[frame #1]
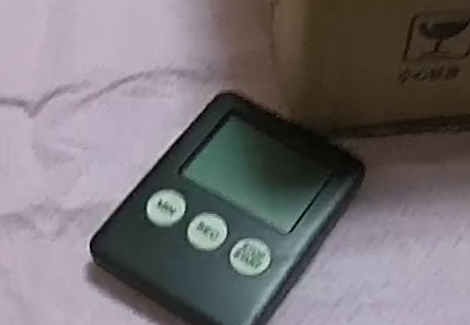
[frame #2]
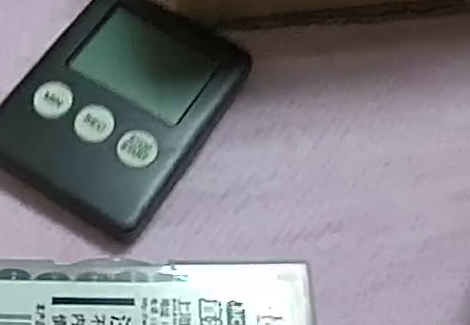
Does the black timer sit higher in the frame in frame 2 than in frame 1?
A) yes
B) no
A) yes

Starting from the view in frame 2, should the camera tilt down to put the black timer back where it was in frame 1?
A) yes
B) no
B) no

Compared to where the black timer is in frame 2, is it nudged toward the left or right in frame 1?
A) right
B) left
A) right

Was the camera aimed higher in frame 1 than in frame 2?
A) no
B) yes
B) yes

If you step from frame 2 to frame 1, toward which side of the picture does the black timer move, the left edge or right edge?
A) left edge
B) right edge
B) right edge

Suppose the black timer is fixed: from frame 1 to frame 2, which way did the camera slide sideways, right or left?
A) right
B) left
A) right

